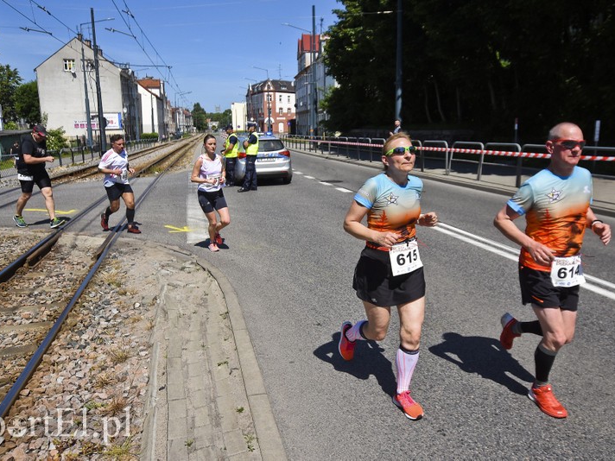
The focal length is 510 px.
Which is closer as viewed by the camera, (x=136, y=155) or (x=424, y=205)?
(x=424, y=205)

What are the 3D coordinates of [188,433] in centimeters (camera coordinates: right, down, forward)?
(-71, 121, 301)

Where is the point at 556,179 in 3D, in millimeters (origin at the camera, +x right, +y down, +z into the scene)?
(1585, -321, 3210)

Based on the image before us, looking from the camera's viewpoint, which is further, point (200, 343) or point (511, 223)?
point (200, 343)

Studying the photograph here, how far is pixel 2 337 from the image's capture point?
4.72 metres

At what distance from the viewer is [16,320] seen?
5.16 m

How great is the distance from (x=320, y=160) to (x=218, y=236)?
75.4 feet

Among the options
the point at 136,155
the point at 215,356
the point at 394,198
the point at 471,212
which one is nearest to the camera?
the point at 394,198

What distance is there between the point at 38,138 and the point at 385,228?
26.6 feet

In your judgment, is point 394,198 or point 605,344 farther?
point 605,344

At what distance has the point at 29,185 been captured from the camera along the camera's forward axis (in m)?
9.49

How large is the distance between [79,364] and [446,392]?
2.90 meters

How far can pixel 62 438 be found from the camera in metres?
3.13

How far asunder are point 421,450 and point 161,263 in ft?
16.3

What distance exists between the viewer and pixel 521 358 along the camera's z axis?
13.2 ft

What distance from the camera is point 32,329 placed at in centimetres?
490

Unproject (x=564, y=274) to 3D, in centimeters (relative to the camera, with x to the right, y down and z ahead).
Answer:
(161, 28, 316)

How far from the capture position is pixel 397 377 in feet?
11.0

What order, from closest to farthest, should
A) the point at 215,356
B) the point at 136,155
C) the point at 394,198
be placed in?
the point at 394,198 < the point at 215,356 < the point at 136,155

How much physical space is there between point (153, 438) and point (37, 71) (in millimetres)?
75479

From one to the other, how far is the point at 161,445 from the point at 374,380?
5.21ft

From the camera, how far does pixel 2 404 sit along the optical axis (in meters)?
3.37

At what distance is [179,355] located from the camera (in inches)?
158
